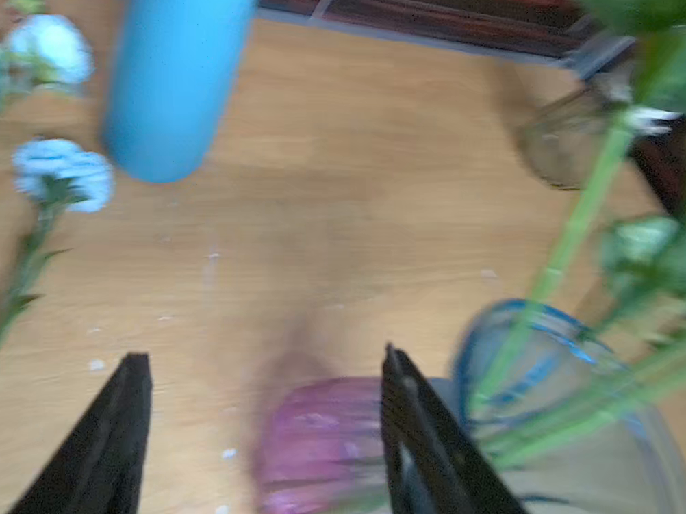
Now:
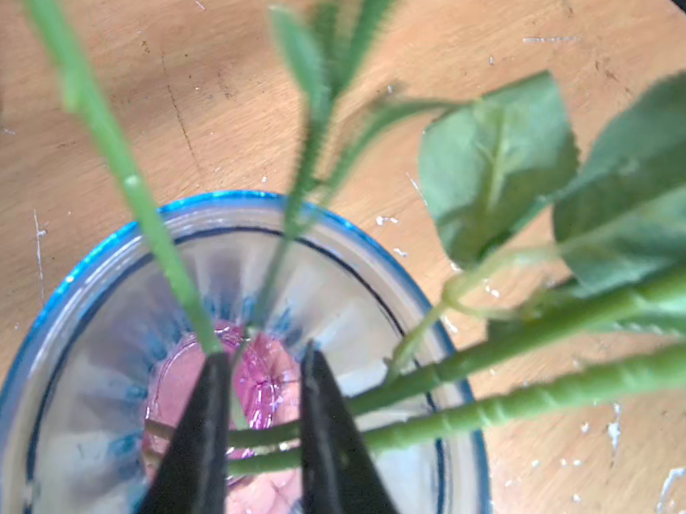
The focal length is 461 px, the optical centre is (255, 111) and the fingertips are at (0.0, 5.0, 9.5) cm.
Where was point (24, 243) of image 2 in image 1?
[199, 256]
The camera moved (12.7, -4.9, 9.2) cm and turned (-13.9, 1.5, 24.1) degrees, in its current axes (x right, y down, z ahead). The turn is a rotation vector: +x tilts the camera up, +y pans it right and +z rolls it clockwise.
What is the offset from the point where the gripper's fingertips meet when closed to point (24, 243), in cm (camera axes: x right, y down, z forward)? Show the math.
Same point in image 1: (199, 256)
Lens distortion: small
Without the rotation = (199, 256) rotated by (13.9, -1.5, -24.1) degrees = (229, 155)
Parallax in x = 229 − 24 = 205 px
Pixels from centre = 229 − 255 = -26 px
Depth = (focal length × move right − pixels from centre × move ahead) ÷ parallax = (461 × 12.7 − (-26) × 9.2) ÷ 205 = (5854.7 − (-239.2)) ÷ 205 = 6093.9 ÷ 205 = 29.7 cm
Right of the camera ≈ -15.0 cm
Down from the camera ≈ 8.0 cm
From the fingertips = (right, down, depth) − fingertips = (-15.0, 8.0, 29.7) − (0.0, 5.0, 9.5) = (-15.0, 3.0, 20.2) cm
Between the fingers? no
